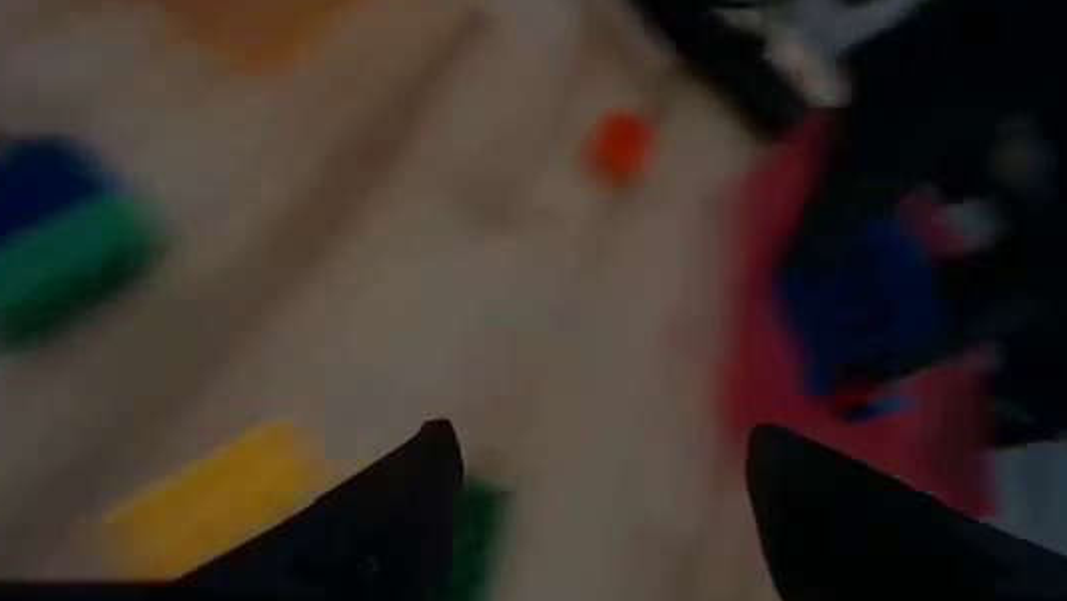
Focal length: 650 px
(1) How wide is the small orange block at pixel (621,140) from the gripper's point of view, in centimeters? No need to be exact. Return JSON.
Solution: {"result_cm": 4}
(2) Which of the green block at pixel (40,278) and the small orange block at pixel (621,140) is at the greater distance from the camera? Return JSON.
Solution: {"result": "small orange block"}
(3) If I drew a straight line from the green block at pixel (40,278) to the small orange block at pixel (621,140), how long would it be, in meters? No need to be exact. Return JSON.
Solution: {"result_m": 0.32}
